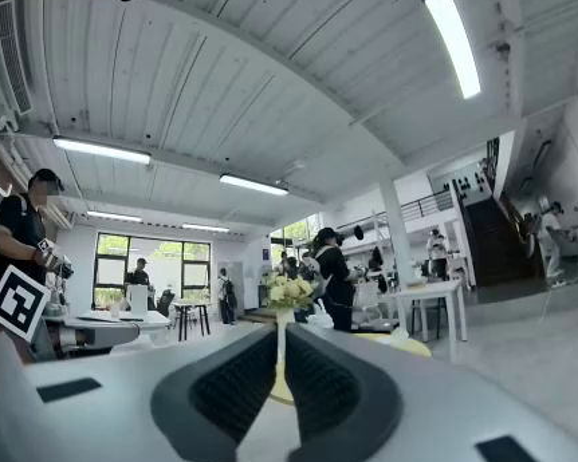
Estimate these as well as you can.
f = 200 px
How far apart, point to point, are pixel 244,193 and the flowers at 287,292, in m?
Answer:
That's roughly 3.61 m.
